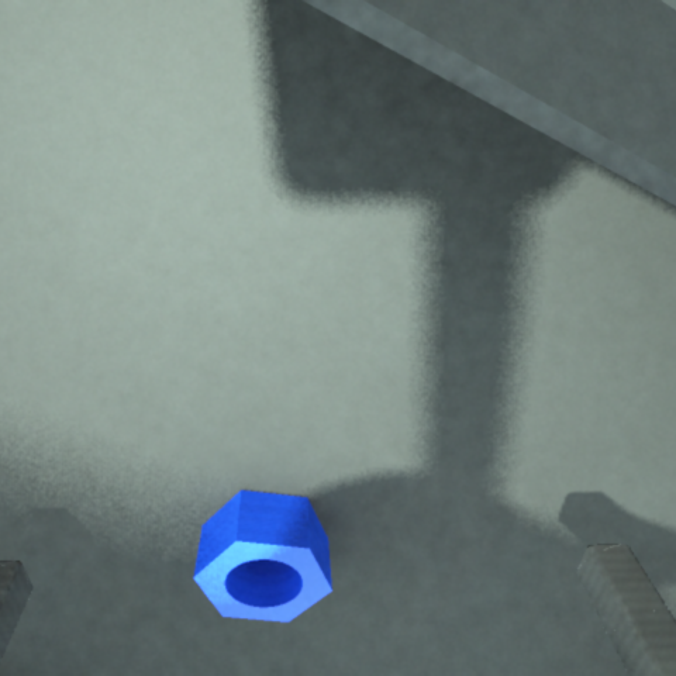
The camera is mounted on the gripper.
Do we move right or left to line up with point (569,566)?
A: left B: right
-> B
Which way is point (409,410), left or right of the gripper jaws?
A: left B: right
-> B
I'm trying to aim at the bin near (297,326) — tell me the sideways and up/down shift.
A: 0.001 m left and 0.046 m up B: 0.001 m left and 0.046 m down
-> A
